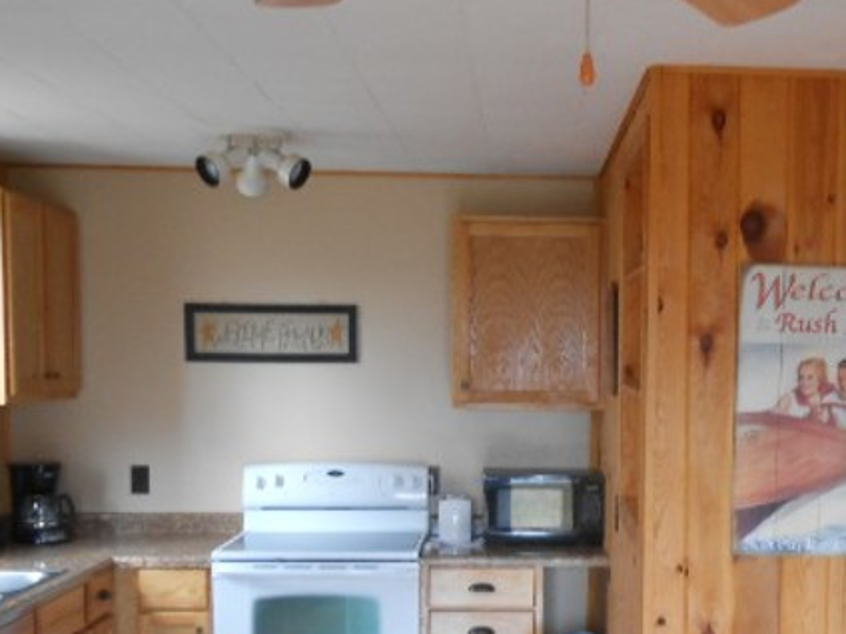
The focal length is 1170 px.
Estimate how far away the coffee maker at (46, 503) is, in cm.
450.0
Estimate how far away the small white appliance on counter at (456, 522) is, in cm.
454.7
